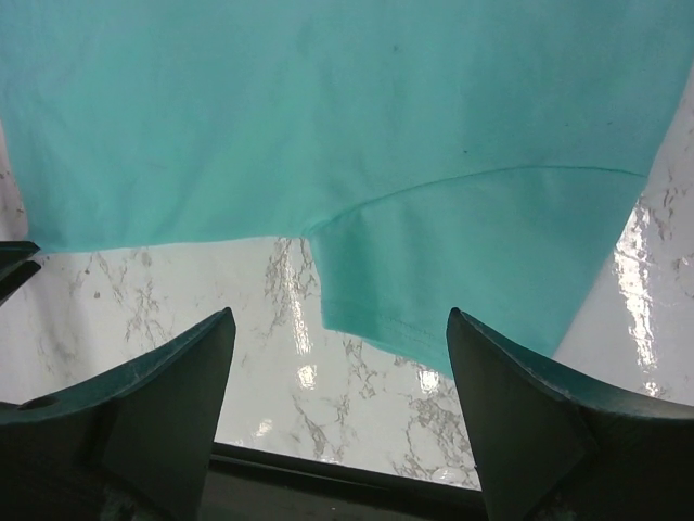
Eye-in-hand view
Q: Estimate the distance between the camera and point (x=378, y=313). Round it.
A: ~27 centimetres
Q: Estimate the distance between the camera and point (x=62, y=100). Round it.
A: ~39 centimetres
Q: Estimate the distance between the camera and point (x=338, y=472). Round it.
A: ~31 centimetres
Q: Estimate the distance between the camera and point (x=662, y=204). Round it.
A: ~19 centimetres
